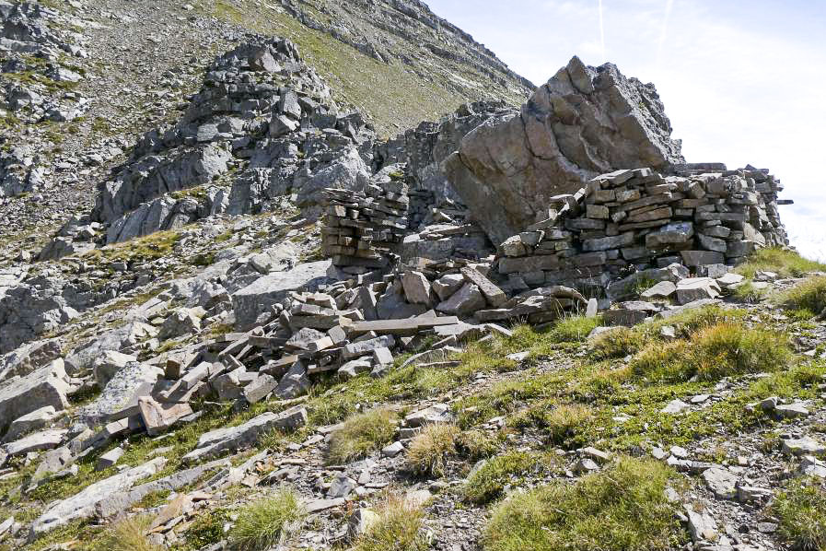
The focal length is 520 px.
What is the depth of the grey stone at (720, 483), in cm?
444.1
